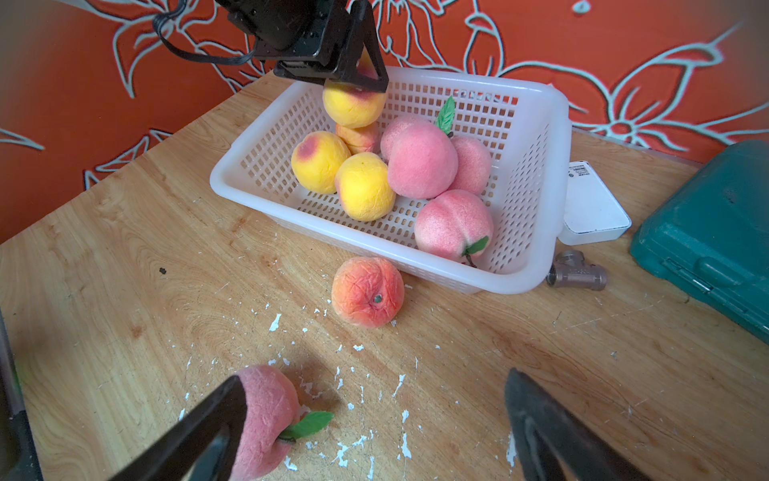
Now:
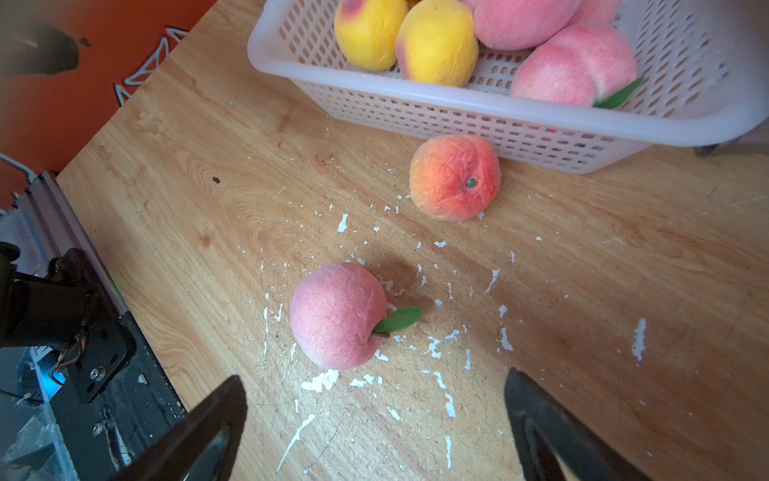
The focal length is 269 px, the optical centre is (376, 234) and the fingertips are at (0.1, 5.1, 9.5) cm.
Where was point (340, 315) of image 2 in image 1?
[246, 421]
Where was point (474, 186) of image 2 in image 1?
[380, 301]
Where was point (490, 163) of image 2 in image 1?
[393, 284]
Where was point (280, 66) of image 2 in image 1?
[234, 193]
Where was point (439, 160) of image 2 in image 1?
[351, 280]
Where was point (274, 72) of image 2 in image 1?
[228, 197]
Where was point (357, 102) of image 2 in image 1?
[294, 226]
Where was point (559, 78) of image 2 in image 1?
[439, 227]
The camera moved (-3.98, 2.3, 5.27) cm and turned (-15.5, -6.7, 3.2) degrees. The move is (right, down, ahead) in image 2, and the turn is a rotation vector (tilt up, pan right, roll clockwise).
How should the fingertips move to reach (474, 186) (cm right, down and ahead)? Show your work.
Match in image 1: (380, 301)
Lens distortion: small
With the camera's turn undone = (380, 301) rotated by (15.5, 6.7, -3.2) degrees = (413, 226)
Parallax in x = 413 − 474 = -61 px
Pixels from centre = 413 − 376 = 37 px
Depth = (focal length × move right − pixels from centre × move ahead) ÷ parallax = (269 × (-3.98) − 37 × 5.27) ÷ (-61) = (-1070.62 − 194.99) ÷ (-61) = -1265.61 ÷ (-61) = 20.7 cm
Right of the camera ≈ 7.6 cm
Down from the camera ≈ -3.5 cm
Offset = (right, down, depth) − fingertips = (7.6, -3.5, 20.7) − (0.1, 5.1, 9.5) = (7.5, -8.6, 11.2) cm
Would closing now pinch that exact spot? no
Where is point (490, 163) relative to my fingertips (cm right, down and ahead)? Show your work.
Match in image 1: (393, 284)
Lens distortion: small
With the camera's turn undone = (393, 284) rotated by (15.5, 6.7, -3.2) degrees = (425, 209)
Parallax in x = 425 − 490 = -65 px
Pixels from centre = 425 − 376 = 49 px
Depth = (focal length × move right − pixels from centre × move ahead) ÷ parallax = (269 × (-3.98) − 49 × 5.27) ÷ (-65) = (-1070.62 − 258.23) ÷ (-65) = -1328.85 ÷ (-65) = 20.4 cm
Right of the camera ≈ 8.7 cm
Down from the camera ≈ -5.1 cm
Offset = (right, down, depth) − fingertips = (8.7, -5.1, 20.4) − (0.1, 5.1, 9.5) = (8.6, -10.2, 10.9) cm
Would closing now pinch that exact spot? no
